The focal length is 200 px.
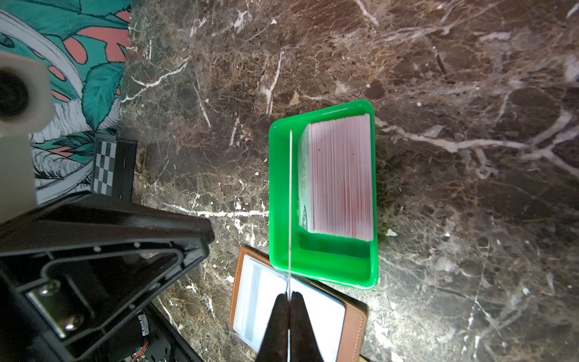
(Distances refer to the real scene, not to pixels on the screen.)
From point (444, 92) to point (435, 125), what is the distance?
0.077ft

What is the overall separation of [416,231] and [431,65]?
0.412 ft

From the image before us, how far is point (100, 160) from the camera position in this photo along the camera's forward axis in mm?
457

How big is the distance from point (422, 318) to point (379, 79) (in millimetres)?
192

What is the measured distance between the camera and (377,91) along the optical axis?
7.22 inches

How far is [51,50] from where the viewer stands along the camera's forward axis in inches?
16.85

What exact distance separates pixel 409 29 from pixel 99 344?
0.290 m

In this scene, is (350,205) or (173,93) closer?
(350,205)

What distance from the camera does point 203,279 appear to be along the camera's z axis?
30.8cm

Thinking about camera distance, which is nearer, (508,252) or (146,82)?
(508,252)

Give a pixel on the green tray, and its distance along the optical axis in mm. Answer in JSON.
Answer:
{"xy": [326, 266], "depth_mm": 177}

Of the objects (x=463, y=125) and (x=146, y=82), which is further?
(x=146, y=82)

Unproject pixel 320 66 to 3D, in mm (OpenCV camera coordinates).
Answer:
(35, -121, 214)

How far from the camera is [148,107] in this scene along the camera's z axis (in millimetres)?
418

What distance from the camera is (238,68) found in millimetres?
280

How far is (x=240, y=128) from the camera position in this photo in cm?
27.4

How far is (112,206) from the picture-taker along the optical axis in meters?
0.121

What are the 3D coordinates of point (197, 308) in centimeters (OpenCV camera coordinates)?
(-14.0, 17.5, 31.5)
